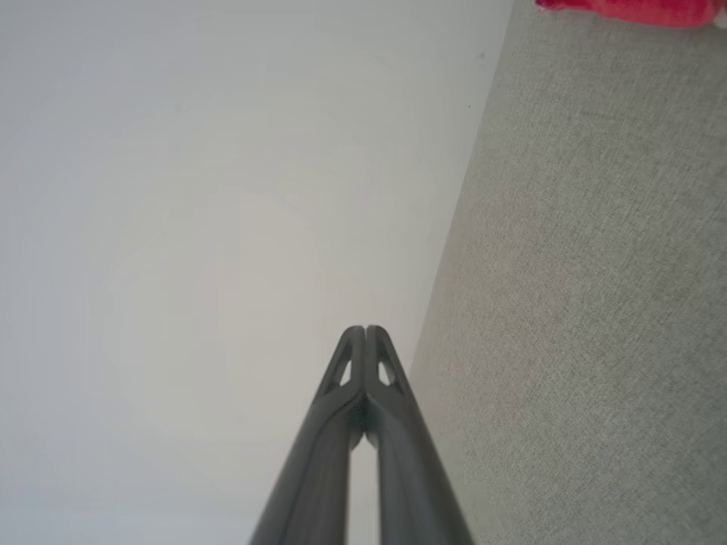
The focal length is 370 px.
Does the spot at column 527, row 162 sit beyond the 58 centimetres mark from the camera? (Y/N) N
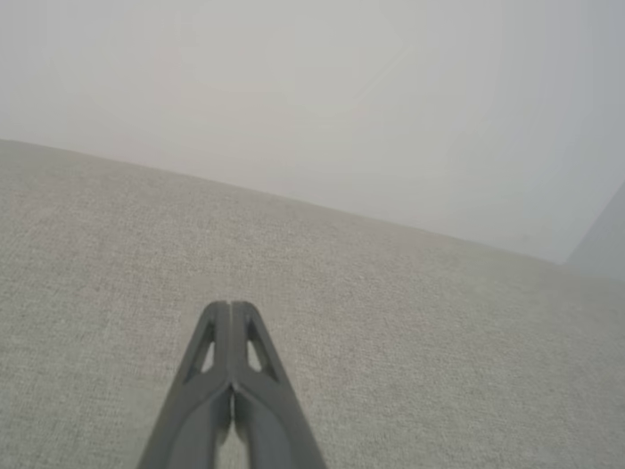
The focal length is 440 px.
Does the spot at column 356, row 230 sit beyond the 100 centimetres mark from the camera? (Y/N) N
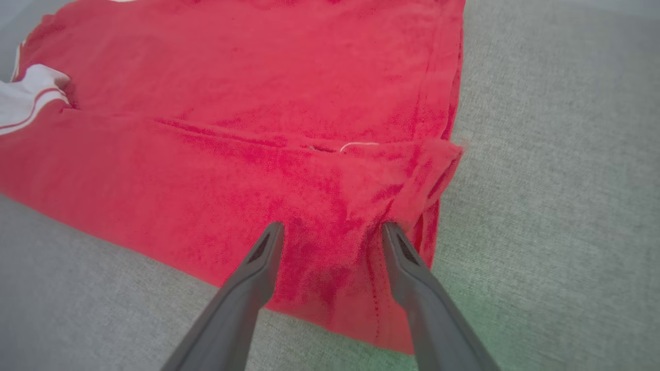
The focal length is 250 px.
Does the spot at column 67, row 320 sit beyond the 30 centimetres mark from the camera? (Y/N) N
